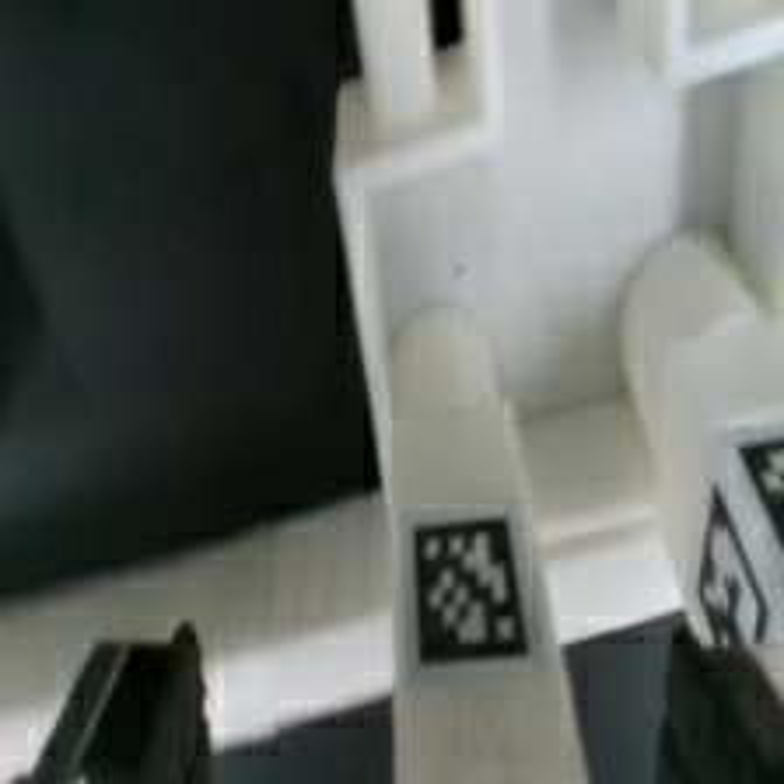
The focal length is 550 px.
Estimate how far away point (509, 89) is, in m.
0.137
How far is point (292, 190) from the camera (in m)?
0.144
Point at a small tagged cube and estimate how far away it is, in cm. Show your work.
Pixel: (467, 582)
Opposite edges: (407, 594), (526, 587)
Apparent size = sqrt((526 - 407)^2 + (594 - 587)^2) = 119 px
True size ≈ 2.4 cm
Depth = focal length * true size / apparent size = 550 * 2.4 / 119 = 11.1 cm
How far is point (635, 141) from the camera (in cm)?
14.3
